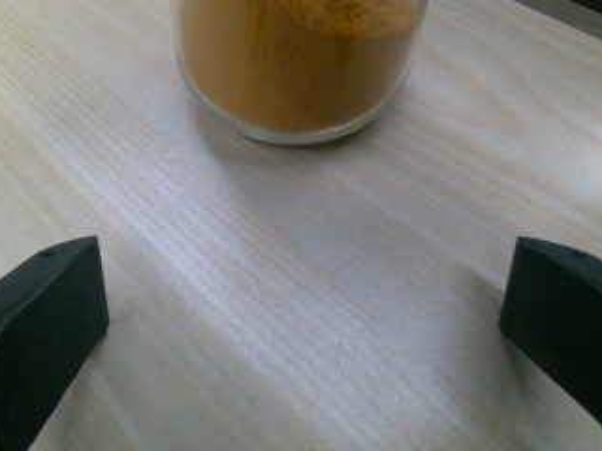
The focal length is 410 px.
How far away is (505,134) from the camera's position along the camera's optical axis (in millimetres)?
153

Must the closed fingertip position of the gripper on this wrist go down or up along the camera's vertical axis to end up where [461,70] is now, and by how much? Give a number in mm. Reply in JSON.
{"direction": "up", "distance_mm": 68}

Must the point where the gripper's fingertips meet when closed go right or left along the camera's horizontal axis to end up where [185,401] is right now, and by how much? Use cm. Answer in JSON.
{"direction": "left", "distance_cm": 2.9}

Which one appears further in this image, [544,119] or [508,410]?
[544,119]

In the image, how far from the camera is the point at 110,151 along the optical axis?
13.4 cm

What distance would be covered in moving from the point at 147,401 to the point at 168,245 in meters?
0.044

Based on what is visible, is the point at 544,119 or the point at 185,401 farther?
the point at 544,119

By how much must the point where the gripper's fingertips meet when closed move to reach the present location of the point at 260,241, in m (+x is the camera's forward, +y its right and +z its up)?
(0.012, -0.012, 0.002)

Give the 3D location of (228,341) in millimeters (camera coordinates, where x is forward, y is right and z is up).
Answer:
(110, -20, -31)

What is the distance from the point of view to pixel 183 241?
12.2 cm

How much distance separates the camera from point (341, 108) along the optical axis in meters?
0.129

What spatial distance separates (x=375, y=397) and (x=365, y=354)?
0.011 m

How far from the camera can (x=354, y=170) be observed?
0.140 metres

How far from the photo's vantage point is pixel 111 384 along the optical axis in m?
0.095

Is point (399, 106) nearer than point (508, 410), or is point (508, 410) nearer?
point (508, 410)

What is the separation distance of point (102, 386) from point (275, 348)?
0.044 meters

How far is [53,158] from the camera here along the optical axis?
131mm

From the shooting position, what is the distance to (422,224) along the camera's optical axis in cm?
13.3

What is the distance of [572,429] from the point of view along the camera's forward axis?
91mm

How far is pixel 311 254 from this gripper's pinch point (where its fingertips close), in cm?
1.2

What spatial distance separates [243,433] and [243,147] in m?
0.089

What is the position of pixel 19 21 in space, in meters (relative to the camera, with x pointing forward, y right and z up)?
(0.159, -0.116, 0.085)

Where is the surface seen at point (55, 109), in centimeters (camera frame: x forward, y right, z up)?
(14.0, -8.9, 4.2)

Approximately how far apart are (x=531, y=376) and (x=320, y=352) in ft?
0.160
